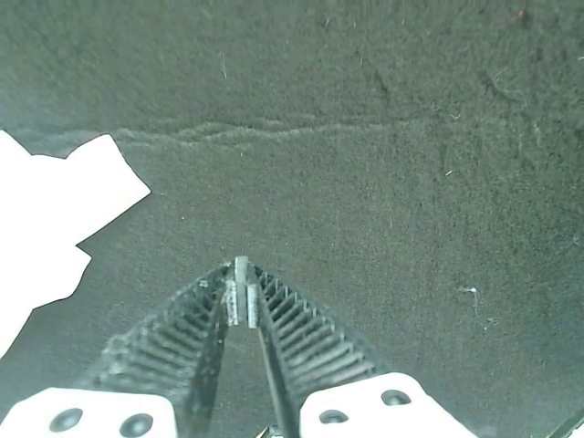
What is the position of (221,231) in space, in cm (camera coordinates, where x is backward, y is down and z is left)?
(-22.9, 1.0, 3.4)

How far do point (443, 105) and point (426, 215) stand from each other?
60mm

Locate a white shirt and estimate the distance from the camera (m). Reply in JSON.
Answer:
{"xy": [46, 219], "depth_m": 0.219}

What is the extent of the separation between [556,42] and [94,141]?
0.23m

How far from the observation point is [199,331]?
0.321ft

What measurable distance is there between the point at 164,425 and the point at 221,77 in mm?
164

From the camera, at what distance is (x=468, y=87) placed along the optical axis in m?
0.21

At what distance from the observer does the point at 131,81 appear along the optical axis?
0.647 ft

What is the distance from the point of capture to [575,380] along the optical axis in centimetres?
27.2

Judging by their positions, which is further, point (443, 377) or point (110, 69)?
point (443, 377)

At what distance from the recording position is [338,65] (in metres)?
0.20

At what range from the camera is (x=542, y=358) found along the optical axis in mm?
265

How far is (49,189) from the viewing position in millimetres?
214

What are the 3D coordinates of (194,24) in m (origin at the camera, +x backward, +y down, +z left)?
(-0.191, -0.086, 0.040)

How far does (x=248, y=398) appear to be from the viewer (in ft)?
0.88

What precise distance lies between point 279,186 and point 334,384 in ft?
0.48
